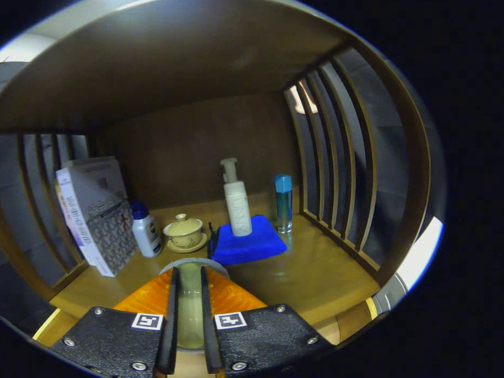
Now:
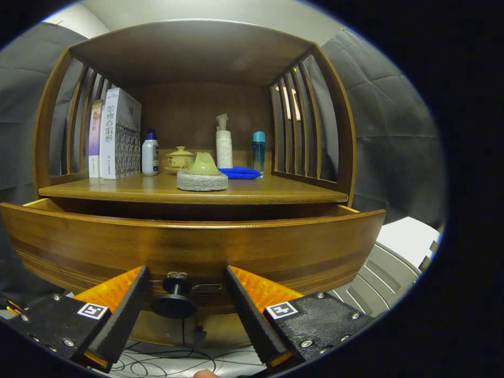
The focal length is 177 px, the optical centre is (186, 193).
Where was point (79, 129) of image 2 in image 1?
[52, 219]
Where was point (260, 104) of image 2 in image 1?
[275, 121]
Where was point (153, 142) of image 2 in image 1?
[145, 221]
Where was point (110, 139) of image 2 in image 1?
[89, 241]
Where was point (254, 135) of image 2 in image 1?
[278, 183]
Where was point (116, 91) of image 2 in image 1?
[66, 174]
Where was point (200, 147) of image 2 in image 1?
[206, 202]
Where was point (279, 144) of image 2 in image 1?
[308, 178]
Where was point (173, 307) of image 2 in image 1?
moved
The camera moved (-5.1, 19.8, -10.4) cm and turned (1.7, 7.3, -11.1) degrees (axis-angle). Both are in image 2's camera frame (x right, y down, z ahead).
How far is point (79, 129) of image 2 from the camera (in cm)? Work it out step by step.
Same point in image 1: (52, 219)
Lens distortion: too large to triangulate
Depth ≈ 34.4 cm
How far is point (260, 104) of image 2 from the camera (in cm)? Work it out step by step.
Same point in image 1: (275, 121)
Lens distortion: too large to triangulate
Depth ≈ 48.8 cm
